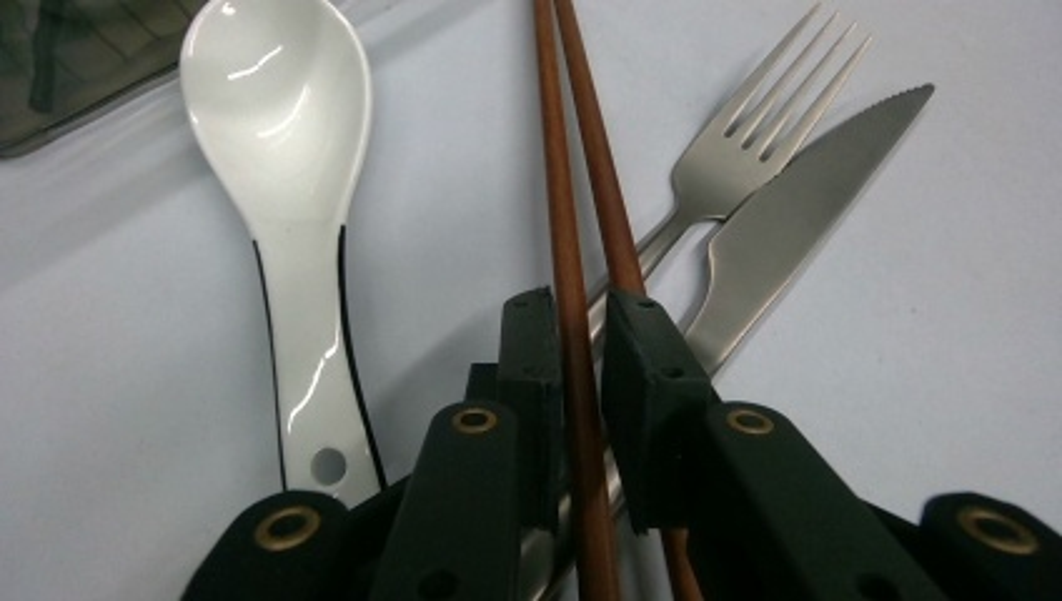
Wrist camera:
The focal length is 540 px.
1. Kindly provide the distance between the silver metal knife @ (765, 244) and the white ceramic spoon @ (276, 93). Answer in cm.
12.4 centimeters
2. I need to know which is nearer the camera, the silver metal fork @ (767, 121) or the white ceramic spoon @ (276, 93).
The white ceramic spoon
